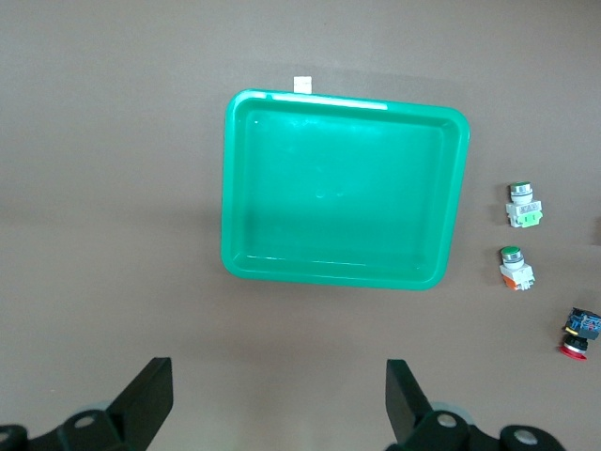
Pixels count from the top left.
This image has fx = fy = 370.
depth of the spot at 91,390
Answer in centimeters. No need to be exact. 60 centimeters
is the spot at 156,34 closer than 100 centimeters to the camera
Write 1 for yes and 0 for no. 1
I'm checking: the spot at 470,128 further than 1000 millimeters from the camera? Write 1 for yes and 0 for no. 0
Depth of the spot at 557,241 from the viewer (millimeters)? 561 millimeters
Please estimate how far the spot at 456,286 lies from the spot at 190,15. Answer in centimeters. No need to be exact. 55 centimeters
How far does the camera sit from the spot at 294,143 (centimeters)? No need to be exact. 51 centimeters
